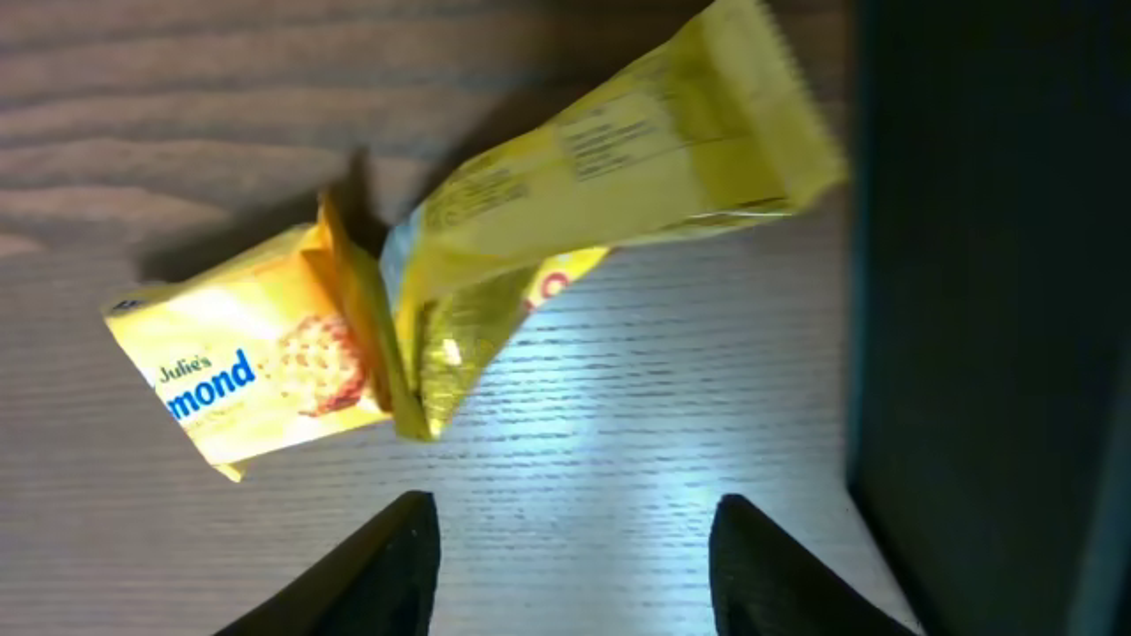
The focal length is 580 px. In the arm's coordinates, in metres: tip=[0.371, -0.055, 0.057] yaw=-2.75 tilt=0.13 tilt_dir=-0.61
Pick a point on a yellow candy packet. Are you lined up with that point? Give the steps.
Yellow candy packet: pixel (690, 152)
Where the gripper would land: (584, 355)
Error right in the picture: about 0.020 m
Error up in the picture: about 0.057 m
Picture right, in the arm's axes = (cos(yaw), sin(yaw)) = (cos(-2.75), sin(-2.75)) = (-0.924, -0.382)
Picture up, in the arm's axes = (-sin(yaw), cos(yaw)) = (0.382, -0.924)
Move = error right * picture right + error up * picture up = 0.020 * (-0.924, -0.382) + 0.057 * (0.382, -0.924) = (0.003, -0.060) m
Target = tip + move = (0.371, -0.055) + (0.003, -0.060) = (0.374, -0.115) m
Distance to move = sqrt(0.003^2 + (-0.060)^2) = 0.060 m
Lined up (within 0.02 m)? 0.060 >= 0.02, so no
